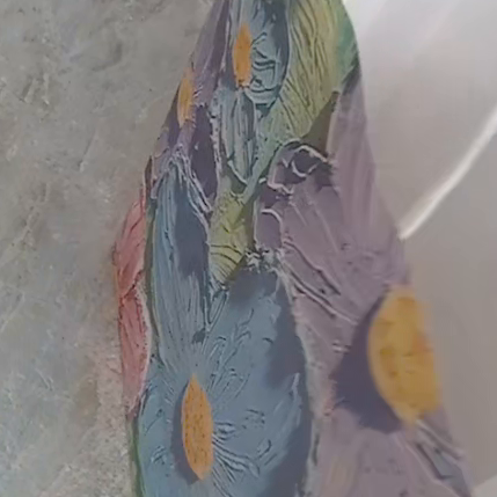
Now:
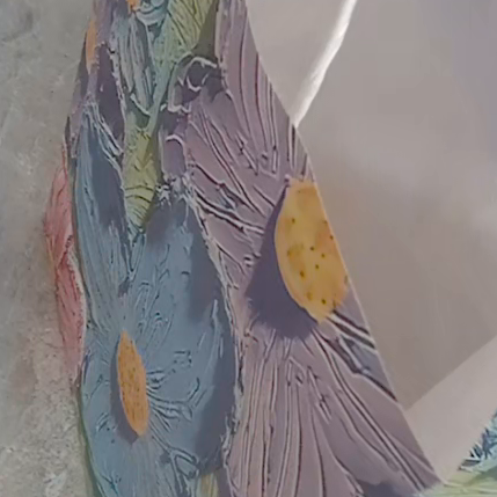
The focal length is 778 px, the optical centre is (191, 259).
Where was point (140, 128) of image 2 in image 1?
[234, 193]
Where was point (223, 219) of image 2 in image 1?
[315, 302]
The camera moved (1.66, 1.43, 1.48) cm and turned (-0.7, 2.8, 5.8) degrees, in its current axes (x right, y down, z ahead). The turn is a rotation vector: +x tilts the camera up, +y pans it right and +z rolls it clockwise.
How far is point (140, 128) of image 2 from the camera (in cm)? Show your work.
In image 1: (234, 193)
Lens distortion: small, but non-square pixels can throw off triangulation
Depth by eye ≈ 24.4 cm
